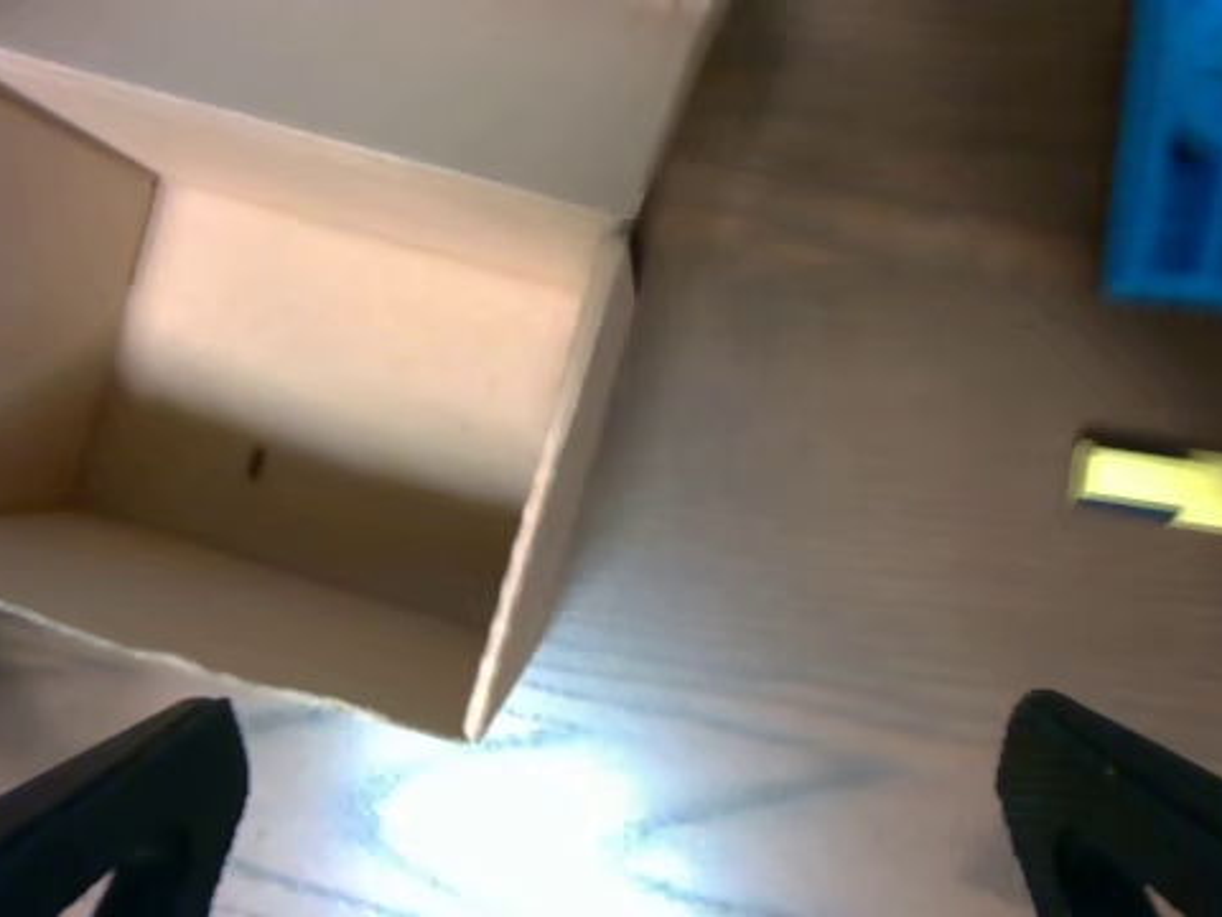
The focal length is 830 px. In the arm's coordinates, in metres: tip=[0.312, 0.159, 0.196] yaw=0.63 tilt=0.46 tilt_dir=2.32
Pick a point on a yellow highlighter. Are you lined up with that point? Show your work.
Yellow highlighter: pixel (1215, 492)
Going straight down, the gripper lands at: (651, 564)
Error right in the picture ≈ 0.190 m
Error up in the picture ≈ 0.028 m
Picture right, in the arm's axes = (cos(yaw), sin(yaw)) = (cos(0.63), sin(0.63)) = (0.808, 0.589)
Picture up, in the arm's axes = (-sin(yaw), cos(yaw)) = (-0.589, 0.808)
Move = error right × picture right + error up × picture up = 0.190 × (0.808, 0.589) + 0.028 × (-0.589, 0.808) = (0.137, 0.135) m
New position = tip + move = (0.312, 0.159) + (0.137, 0.135) = (0.449, 0.294) m
Length of the move = √(0.137² + 0.135²) = 0.192 m
Lined up (within 0.02 m)? 0.192 ≥ 0.02, so no
